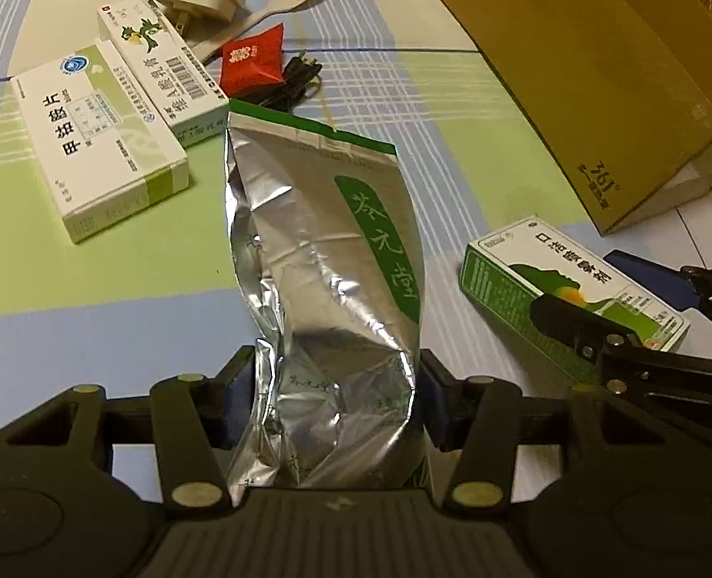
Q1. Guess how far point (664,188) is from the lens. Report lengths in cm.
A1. 25.8 cm

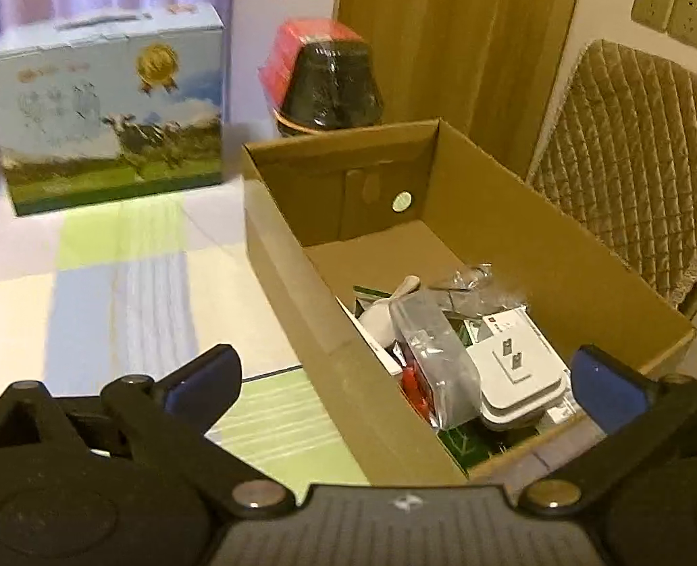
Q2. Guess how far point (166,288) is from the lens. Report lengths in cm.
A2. 46.3 cm

